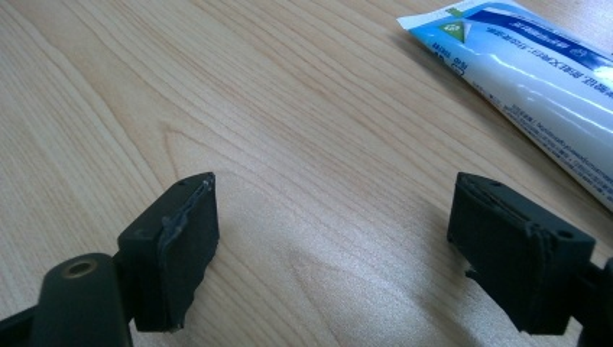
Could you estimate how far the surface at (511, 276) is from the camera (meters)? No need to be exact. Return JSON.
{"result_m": 0.07}
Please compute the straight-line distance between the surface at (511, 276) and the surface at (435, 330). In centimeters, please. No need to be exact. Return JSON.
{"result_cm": 3}
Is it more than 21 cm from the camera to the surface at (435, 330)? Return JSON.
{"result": false}
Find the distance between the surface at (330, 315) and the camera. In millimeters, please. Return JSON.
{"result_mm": 92}
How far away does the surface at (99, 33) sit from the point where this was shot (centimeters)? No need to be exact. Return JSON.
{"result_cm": 15}
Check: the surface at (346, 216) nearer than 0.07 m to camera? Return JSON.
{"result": false}
